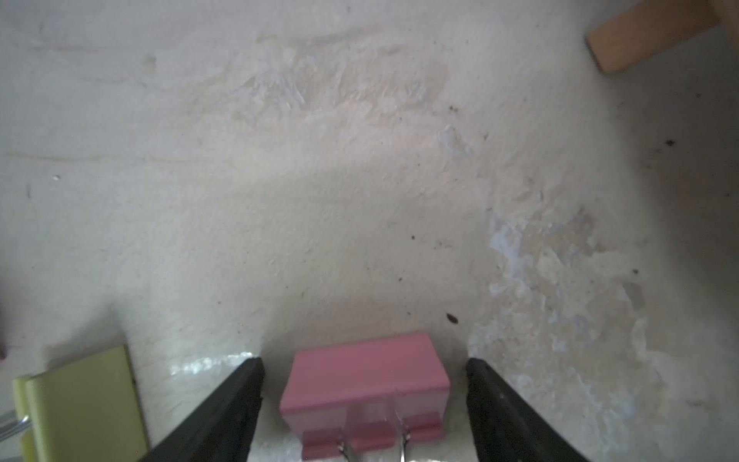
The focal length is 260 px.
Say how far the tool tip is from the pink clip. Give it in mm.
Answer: 14
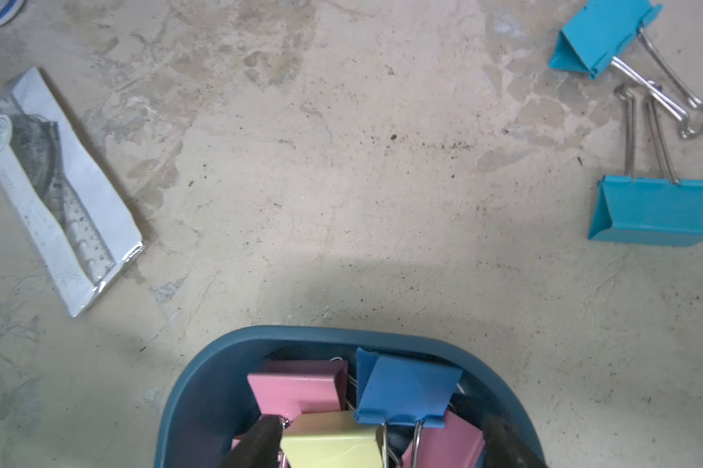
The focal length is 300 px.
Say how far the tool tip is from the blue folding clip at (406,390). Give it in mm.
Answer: 55
